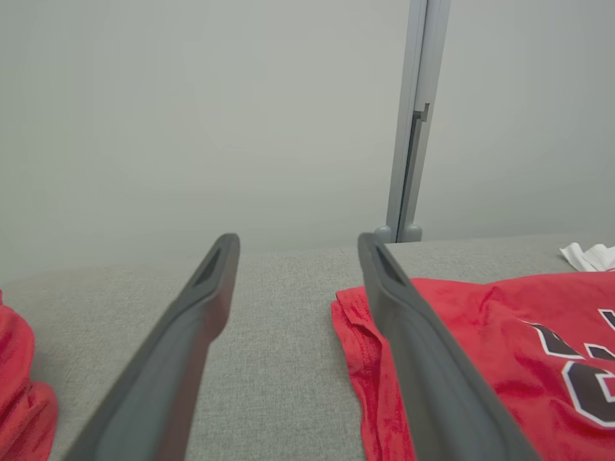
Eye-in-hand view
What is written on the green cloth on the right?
The cloth is red, not green.
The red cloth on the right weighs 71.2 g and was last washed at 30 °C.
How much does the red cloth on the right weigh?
The red cloth on the right weighs 71.2 g.
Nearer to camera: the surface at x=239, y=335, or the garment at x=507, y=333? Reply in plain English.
The garment at x=507, y=333 is nearer.
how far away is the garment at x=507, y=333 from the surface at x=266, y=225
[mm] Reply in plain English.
Roughly 529mm in a straight line.
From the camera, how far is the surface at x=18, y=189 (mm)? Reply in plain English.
609mm from the camera.
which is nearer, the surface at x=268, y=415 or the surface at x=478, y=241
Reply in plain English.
The surface at x=268, y=415 is nearer.
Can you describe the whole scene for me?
Two grey gripper fingers reach over a grey, textured surface. Red fabric lies at the left edge and on the right, where it has black and white markings, with a bit of white material behind it. A plain pale grey wall or panel with a metal post stands at the back.
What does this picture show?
A gripper's two fingers are held above a grey surface with red cloth on both sides and a pale panel behind.
